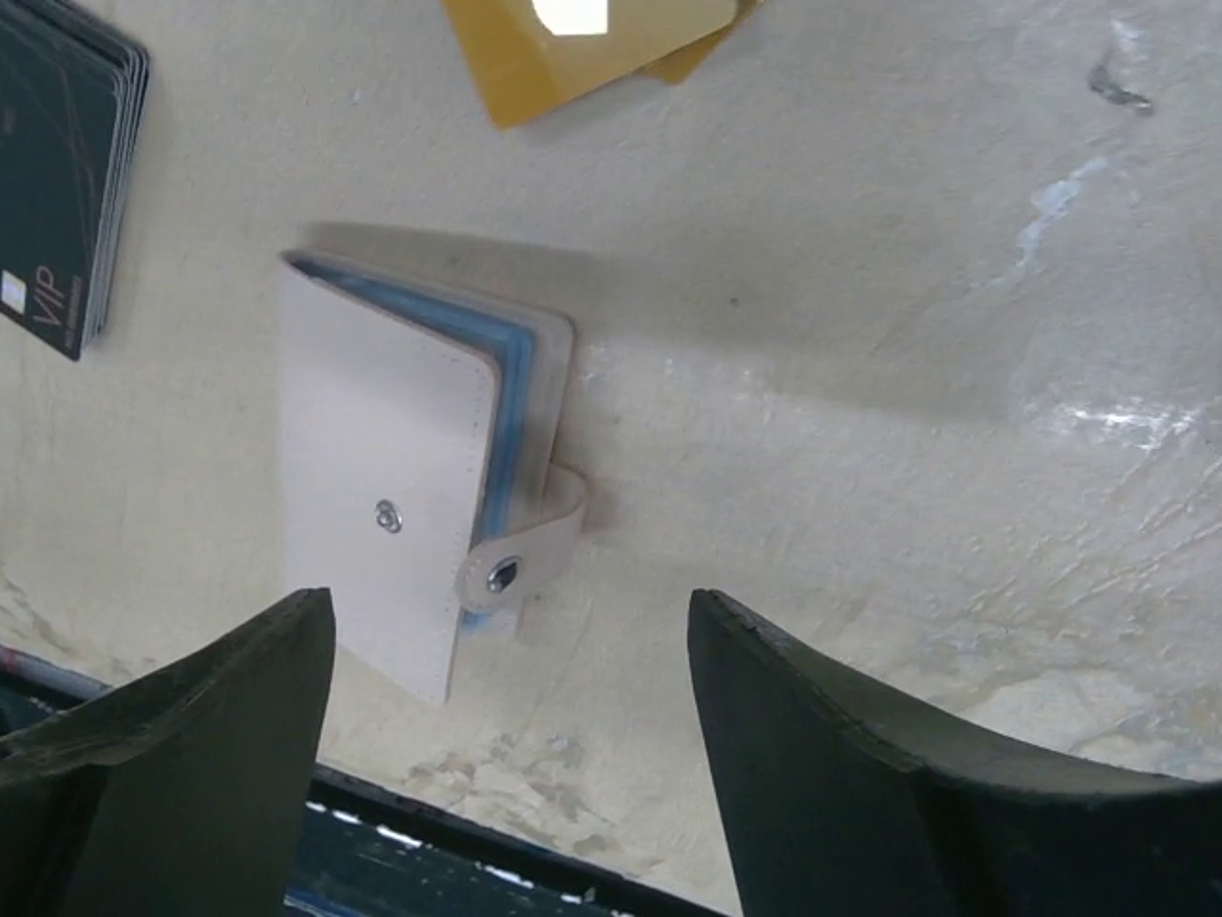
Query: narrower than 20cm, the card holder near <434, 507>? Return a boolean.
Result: true
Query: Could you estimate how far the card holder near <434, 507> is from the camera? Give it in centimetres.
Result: About 20.1cm from the camera.
